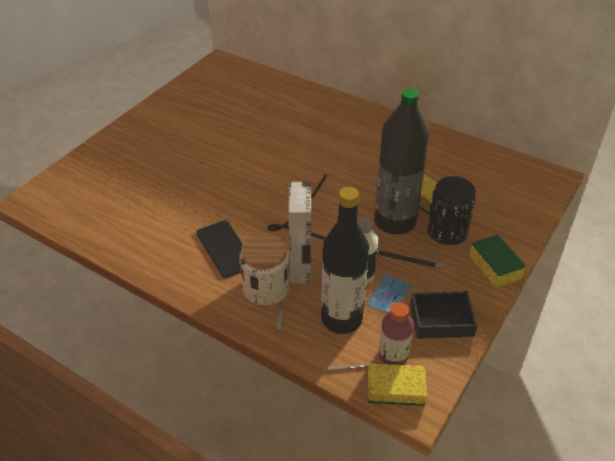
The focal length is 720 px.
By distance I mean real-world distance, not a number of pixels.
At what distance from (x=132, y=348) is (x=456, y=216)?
124.1 cm

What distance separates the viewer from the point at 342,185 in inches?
62.14

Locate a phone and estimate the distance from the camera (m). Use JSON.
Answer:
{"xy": [222, 247], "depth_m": 1.428}

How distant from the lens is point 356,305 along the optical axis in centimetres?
124.0

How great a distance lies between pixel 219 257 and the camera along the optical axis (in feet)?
4.62

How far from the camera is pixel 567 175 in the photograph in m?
1.60

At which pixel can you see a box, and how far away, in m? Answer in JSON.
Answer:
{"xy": [300, 232], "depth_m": 1.275}

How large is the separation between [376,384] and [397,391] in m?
0.04

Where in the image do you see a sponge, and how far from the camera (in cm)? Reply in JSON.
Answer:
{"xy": [397, 384], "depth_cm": 117.7}

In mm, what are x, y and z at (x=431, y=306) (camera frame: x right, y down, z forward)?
(228, 140, 1329)

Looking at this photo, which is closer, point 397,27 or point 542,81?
point 542,81

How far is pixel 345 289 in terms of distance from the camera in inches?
47.30

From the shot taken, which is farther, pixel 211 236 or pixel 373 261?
pixel 211 236

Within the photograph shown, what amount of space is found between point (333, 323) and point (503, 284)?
34.4cm

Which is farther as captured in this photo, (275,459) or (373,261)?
(275,459)

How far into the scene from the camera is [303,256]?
1.32 m

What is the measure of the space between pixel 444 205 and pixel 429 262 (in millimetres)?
115

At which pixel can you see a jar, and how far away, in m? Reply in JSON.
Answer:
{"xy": [265, 268], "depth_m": 1.261}

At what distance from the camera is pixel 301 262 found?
1330 millimetres

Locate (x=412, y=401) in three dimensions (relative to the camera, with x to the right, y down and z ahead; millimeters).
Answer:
(170, 277, 1172)

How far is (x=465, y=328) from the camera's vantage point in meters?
1.26
